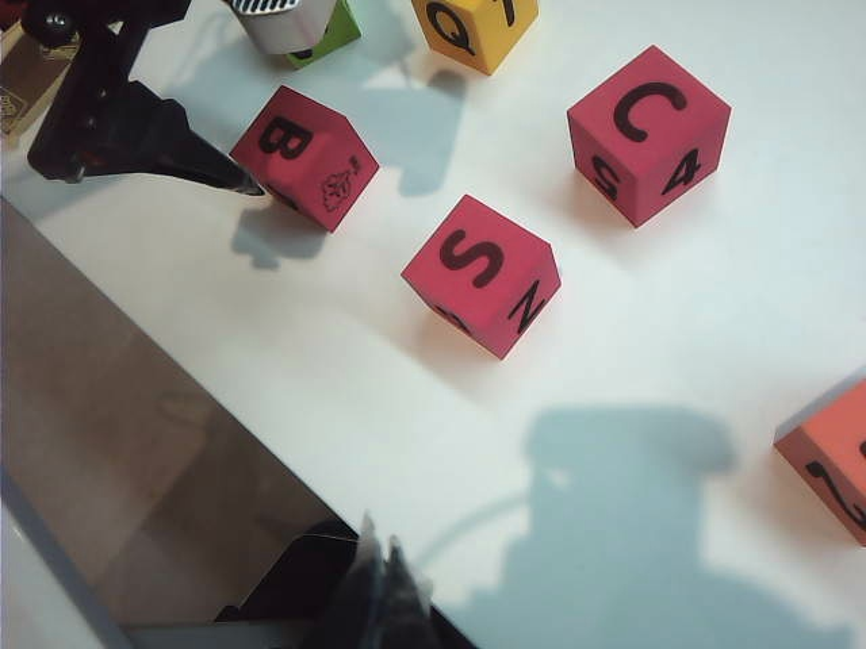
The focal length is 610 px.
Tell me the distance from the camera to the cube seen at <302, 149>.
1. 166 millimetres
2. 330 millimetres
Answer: 2
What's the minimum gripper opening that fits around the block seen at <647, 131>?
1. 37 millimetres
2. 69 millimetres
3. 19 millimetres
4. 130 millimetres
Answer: 2
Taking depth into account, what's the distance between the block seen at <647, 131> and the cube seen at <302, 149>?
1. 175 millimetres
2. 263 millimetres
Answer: 1
